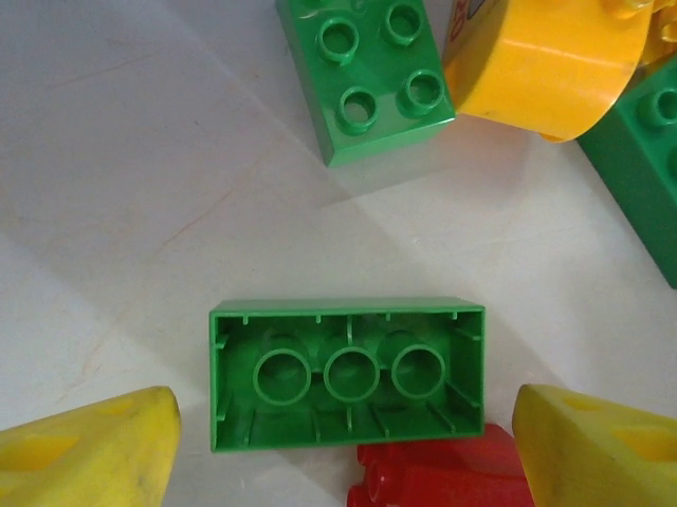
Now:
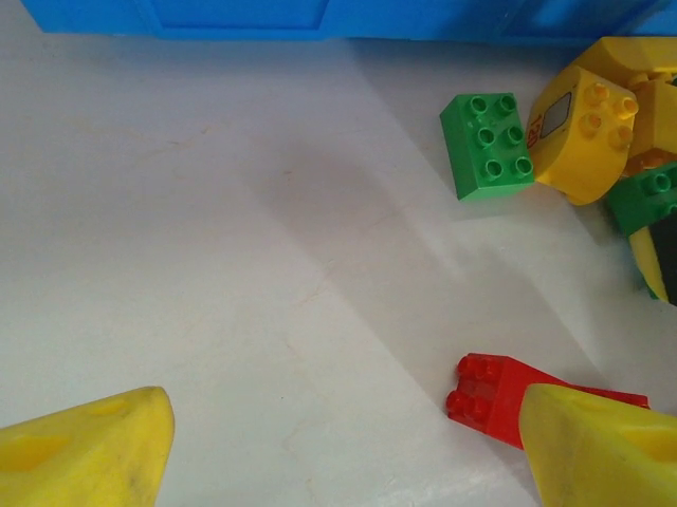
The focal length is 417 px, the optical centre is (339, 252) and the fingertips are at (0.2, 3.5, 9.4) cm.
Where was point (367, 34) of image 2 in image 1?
out of view
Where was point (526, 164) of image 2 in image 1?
[425, 86]
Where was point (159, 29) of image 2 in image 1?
out of view
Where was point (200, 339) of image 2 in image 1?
out of view
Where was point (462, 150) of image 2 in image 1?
[305, 74]
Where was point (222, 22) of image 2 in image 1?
out of view
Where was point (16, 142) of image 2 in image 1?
out of view
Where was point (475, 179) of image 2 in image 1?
[329, 133]
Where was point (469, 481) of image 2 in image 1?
out of view
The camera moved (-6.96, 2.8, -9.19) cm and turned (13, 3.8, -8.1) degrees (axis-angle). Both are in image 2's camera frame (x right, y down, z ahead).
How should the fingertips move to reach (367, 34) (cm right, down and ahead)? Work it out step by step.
Match in image 1: out of view, so can't triangulate
Depth by eye: about 18.7 cm
Right of the camera = (x - centre x) * depth / focal length = (367 - 339) * 18.7 / 417 = 1.3 cm
Down from the camera = (y - centre y) * depth / focal length = (34 - 252) * 18.7 / 417 = -9.8 cm
Offset = (right, down, depth) - fingertips = (1.3, -9.8, 18.7) - (0.2, 3.5, 9.4) = (1.1, -13.3, 9.3) cm
Between the fingers? no
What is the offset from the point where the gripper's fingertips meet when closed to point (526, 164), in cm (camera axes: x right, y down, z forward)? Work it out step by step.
Match in image 1: (425, 86)
Lens distortion: small
Without the rotation = (425, 86) rotated by (-13, -3.8, 8.1) degrees = (407, 200)
Parallax in x = 407 - 526 = -119 px
Pixels from centre = 407 - 339 = 68 px
Depth = (focal length * move right - pixels from centre * move ahead) / parallax = (417 * (-6.96) - 68 * (-9.19)) / (-119) = (-2902.32 - (-624.92)) / (-119) = -2277.4 / (-119) = 19.1 cm
Right of the camera = (x - centre x) * depth / focal length = (526 - 339) * 19.1 / 417 = 8.6 cm
Down from the camera = (y - centre y) * depth / focal length = (164 - 252) * 19.1 / 417 = -4.0 cm
Offset = (right, down, depth) - fingertips = (8.6, -4.0, 19.1) - (0.2, 3.5, 9.4) = (8.4, -7.5, 9.7) cm
Between the fingers? no
